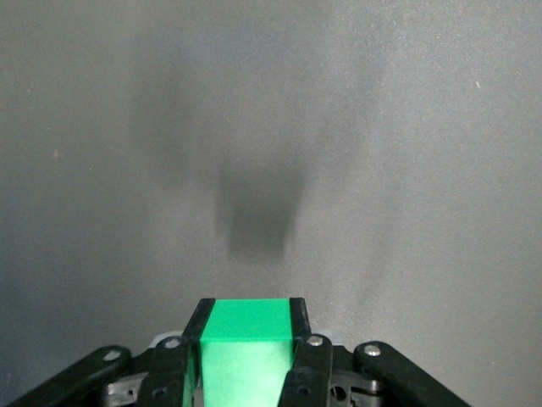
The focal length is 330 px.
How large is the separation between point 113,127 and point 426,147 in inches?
7.47

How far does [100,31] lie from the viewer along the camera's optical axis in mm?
195

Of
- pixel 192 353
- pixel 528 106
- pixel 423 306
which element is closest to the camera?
pixel 192 353

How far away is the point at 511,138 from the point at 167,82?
0.665 ft

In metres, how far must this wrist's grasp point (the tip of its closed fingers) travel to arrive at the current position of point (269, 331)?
0.047

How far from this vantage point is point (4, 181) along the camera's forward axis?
0.217 m

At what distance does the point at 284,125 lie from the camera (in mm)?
195

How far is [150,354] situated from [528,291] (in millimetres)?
216

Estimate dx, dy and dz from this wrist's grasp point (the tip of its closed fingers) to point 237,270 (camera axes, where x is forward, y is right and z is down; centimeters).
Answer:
(4.9, -1.3, -2.1)

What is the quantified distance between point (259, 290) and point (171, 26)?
170 millimetres

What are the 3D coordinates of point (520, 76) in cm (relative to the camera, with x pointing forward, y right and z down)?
(17.8, 13.5, -7.1)

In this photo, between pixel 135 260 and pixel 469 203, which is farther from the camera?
pixel 135 260

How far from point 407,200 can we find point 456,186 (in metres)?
0.029

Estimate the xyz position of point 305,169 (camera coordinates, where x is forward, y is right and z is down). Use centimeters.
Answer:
(19.8, 1.9, -2.3)

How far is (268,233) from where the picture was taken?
208 mm

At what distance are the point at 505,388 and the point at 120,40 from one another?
0.325 meters

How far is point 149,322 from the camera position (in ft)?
0.742

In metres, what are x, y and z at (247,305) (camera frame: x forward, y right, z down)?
(0.139, -0.011, 0.042)

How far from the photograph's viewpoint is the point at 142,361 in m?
0.115

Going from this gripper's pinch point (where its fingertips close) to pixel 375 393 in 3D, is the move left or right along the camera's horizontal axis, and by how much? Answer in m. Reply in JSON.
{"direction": "right", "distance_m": 0.042}

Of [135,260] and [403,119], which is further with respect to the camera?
[135,260]

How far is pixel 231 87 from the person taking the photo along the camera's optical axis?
19.4 centimetres

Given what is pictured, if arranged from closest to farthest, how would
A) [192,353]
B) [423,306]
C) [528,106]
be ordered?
[192,353] < [528,106] < [423,306]

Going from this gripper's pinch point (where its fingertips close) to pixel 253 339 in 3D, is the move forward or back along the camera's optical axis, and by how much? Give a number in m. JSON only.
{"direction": "back", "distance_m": 0.048}

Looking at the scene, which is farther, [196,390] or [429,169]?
[429,169]

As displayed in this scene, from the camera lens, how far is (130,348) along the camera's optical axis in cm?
23.1

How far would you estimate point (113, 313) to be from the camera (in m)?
0.227
